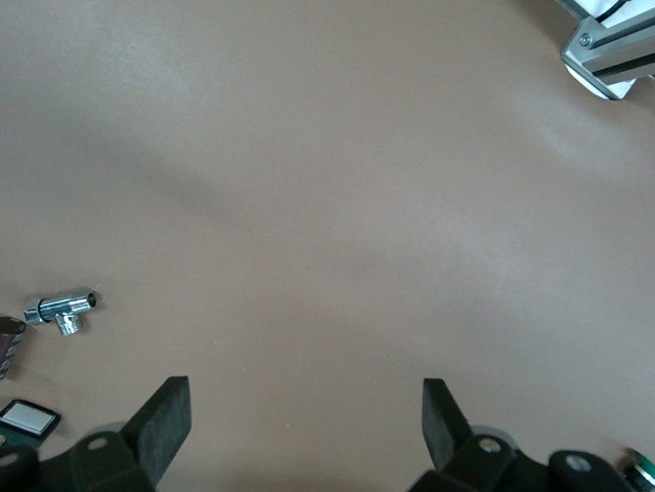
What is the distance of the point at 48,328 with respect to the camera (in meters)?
0.40

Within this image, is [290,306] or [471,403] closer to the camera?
[290,306]

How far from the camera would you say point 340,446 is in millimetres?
459

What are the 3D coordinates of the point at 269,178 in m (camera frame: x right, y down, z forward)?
(-0.060, -0.070, 0.390)

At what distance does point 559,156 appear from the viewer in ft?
1.36

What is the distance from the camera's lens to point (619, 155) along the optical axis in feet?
1.38

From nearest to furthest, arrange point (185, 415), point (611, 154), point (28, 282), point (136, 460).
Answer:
1. point (136, 460)
2. point (185, 415)
3. point (28, 282)
4. point (611, 154)

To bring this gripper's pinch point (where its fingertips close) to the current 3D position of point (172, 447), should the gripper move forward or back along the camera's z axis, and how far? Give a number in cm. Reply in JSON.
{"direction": "back", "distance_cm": 2.9}

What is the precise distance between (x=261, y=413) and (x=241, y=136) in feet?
0.97

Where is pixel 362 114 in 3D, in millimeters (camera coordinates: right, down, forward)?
(31, -132, 386)

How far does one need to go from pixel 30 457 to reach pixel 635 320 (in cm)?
56.6

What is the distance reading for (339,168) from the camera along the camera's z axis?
394 mm

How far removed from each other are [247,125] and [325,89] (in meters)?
0.08

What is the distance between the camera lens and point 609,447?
0.50 metres

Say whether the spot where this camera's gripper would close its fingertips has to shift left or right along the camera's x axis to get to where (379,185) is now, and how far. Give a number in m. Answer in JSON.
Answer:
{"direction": "right", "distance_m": 0.059}

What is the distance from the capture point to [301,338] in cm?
42.7

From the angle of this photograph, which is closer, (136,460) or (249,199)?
(136,460)

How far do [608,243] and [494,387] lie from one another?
0.21m

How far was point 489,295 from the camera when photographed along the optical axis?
0.44 meters

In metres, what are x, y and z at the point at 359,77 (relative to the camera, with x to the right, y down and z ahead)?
(0.028, -0.166, 0.379)

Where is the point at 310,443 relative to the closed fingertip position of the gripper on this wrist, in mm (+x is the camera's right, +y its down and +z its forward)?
(-13, 159, 290)

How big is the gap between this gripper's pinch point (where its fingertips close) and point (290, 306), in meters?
0.26

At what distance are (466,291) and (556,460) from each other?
1.147ft

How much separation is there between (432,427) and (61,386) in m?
0.43

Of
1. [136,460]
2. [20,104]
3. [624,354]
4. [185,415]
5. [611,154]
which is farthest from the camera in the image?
[624,354]

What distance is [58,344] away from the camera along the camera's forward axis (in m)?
0.40

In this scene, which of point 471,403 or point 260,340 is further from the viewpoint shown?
point 471,403
